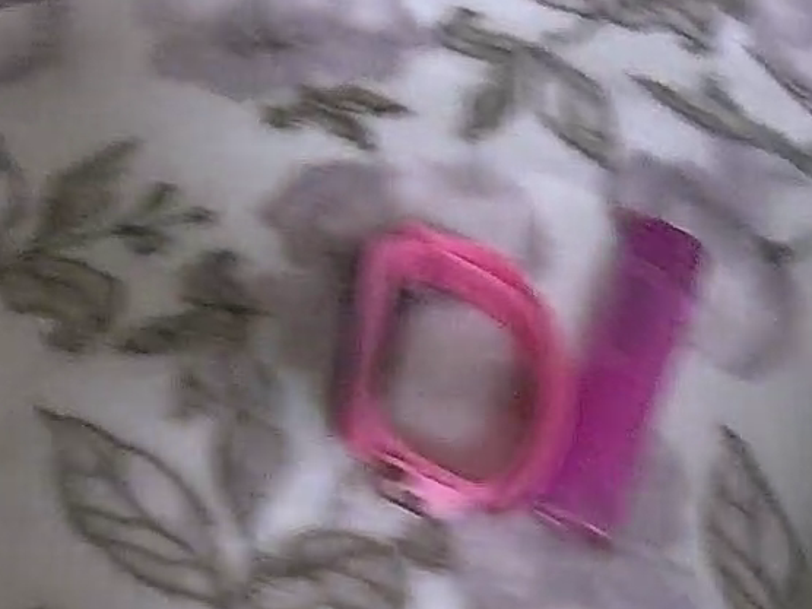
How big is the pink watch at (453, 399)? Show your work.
True size ≈ 6.1 cm
Endpoints: (430, 512), (485, 248)
Size in the image = √((485 - 430)² + (512 - 248)²) = 270 px
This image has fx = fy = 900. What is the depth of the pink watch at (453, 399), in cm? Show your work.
Distance from the camera = focal length × true size / size in the image = 900 × 6.1 / 270 = 20.3 cm
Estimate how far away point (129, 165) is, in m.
0.22
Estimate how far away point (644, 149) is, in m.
0.23
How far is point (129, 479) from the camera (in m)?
0.19
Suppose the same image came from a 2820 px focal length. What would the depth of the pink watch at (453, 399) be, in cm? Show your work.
Distance from the camera = focal length × true size / size in the image = 2820 × 6.1 / 270 = 63.7 cm
